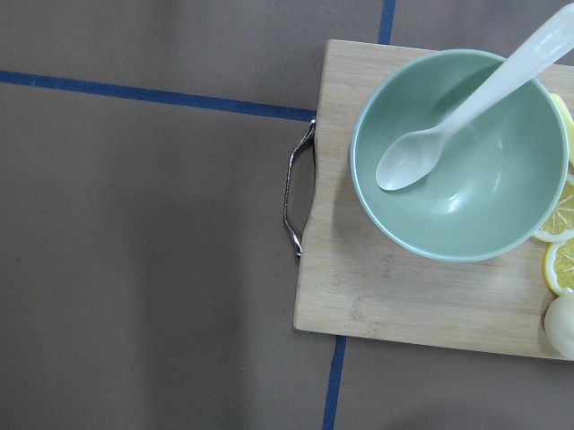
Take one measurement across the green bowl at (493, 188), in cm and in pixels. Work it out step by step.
Physical span ≈ 13.4 cm
Edges: (370, 98), (548, 215)
Apparent span = sqrt((548 - 370)^2 + (215 - 98)^2) = 213 px
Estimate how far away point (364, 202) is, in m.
0.268
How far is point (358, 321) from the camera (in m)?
0.344
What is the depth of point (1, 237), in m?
0.360
